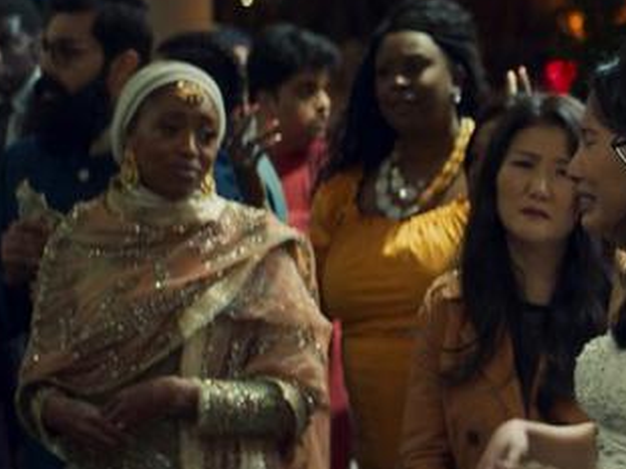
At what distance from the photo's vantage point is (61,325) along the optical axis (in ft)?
14.3

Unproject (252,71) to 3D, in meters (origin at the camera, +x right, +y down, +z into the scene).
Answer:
(-0.17, -0.45, 6.50)

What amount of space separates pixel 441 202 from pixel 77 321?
108cm

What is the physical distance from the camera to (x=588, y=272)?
4211 mm

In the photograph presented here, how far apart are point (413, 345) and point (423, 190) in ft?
2.23

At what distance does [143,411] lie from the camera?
419 cm

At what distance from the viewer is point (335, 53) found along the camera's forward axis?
665 centimetres

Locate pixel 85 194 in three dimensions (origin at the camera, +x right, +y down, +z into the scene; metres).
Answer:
(-0.49, -0.09, 5.10)

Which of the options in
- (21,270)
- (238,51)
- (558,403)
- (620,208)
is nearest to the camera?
(620,208)

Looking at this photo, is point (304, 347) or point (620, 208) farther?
point (304, 347)

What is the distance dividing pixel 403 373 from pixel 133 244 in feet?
2.69

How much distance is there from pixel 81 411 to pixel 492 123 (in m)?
1.04

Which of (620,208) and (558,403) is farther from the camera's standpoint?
(558,403)

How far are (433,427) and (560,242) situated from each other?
41 cm

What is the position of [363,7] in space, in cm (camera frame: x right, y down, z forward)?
(40, -182, 1860)

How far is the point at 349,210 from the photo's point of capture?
5.20 m

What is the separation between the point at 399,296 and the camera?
4.93 meters

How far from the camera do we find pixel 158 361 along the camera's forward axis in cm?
429

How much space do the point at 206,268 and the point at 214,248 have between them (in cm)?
5

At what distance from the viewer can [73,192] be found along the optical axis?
5116 mm

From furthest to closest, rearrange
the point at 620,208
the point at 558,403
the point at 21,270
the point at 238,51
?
the point at 238,51 > the point at 21,270 > the point at 558,403 > the point at 620,208

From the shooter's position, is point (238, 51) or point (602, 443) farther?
point (238, 51)

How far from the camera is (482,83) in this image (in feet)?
17.7
